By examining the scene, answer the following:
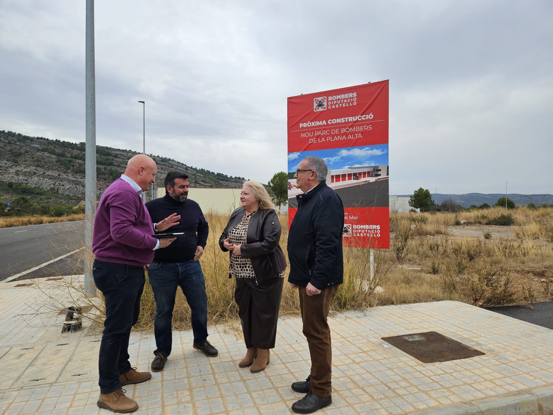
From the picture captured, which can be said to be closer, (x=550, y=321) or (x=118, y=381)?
(x=118, y=381)

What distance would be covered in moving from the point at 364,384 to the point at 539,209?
87.1 feet

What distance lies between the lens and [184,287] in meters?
3.97

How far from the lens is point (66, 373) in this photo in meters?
3.59

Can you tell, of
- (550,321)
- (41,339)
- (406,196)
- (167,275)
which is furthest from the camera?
(406,196)

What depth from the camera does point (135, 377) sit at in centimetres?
341

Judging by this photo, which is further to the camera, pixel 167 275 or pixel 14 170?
pixel 14 170

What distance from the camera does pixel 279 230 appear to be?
3754 millimetres

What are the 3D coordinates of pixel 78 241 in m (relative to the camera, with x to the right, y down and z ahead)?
(-3.06, 0.53, 5.61)

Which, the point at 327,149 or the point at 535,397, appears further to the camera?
the point at 327,149

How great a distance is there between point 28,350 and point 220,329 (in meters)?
2.23

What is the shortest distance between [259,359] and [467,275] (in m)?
5.61

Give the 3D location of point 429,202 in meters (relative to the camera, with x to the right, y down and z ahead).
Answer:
(21.17, -0.63, 50.09)

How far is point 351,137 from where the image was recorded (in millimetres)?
7125

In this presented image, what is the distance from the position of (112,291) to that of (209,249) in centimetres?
388

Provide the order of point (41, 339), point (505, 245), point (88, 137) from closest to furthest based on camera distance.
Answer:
point (41, 339), point (88, 137), point (505, 245)

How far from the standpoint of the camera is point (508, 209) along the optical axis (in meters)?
29.5

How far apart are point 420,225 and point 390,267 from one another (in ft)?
18.6

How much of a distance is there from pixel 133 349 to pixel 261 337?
163cm

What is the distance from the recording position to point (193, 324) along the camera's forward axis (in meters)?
4.08

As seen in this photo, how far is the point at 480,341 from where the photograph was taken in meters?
4.50

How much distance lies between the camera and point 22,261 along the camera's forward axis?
11180mm

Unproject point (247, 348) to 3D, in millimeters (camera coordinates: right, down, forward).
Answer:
(-302, 1485, 3830)
